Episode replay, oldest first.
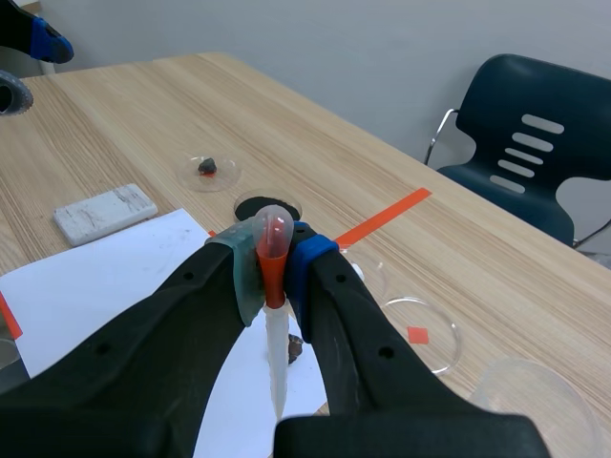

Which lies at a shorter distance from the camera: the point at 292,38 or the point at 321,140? point at 321,140
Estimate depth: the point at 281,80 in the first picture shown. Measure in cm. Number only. 129.3
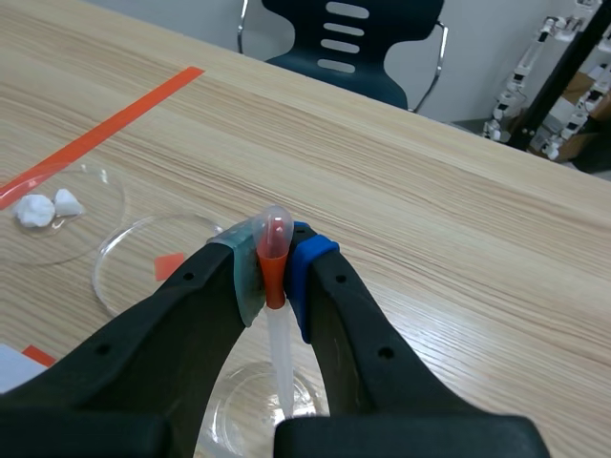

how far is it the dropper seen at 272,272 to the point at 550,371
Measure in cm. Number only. 23.6
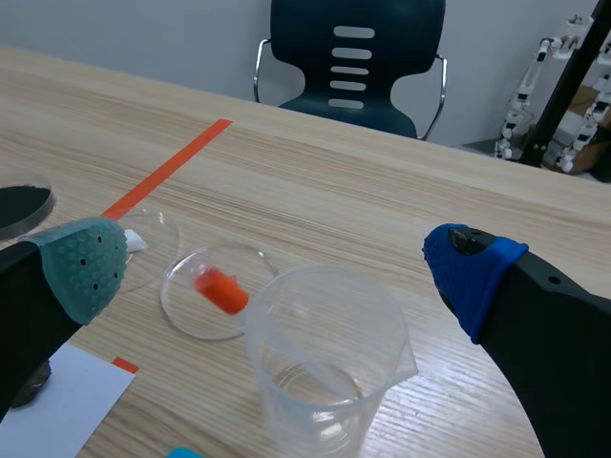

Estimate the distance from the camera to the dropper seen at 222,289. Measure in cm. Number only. 14.9
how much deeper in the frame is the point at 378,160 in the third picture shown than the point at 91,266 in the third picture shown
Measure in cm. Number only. 35.1
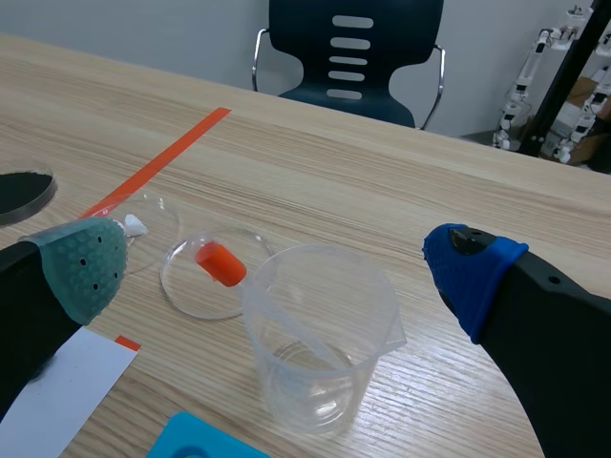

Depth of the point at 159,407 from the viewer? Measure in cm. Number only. 23.2
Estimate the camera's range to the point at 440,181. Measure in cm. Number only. 41.3
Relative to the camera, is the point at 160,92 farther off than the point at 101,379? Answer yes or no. yes
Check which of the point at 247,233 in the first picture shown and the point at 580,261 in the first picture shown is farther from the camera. point at 580,261 in the first picture shown
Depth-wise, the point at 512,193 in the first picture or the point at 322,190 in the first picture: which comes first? point at 322,190 in the first picture
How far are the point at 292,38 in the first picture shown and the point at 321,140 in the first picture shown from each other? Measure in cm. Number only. 69.0
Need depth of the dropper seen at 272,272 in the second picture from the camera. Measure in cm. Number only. 11.1
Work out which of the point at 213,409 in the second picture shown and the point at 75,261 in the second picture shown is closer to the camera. point at 213,409 in the second picture shown
